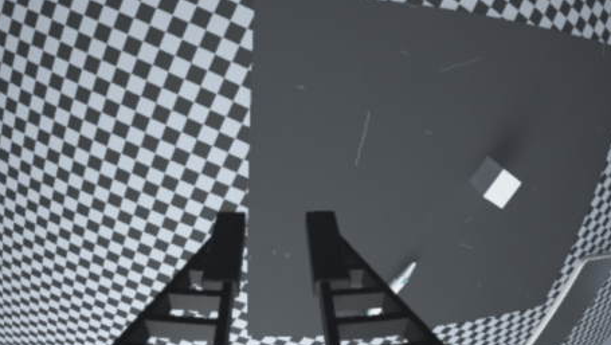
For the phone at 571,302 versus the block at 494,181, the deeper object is the phone.
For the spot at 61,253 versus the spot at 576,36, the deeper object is the spot at 61,253.
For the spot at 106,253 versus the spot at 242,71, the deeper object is the spot at 106,253.
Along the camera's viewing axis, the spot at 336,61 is 0.20 m out.
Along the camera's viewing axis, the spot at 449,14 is 0.20 m out.
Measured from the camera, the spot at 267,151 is 0.23 m away.
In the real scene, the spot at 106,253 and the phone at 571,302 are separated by 0.46 m, point to point.
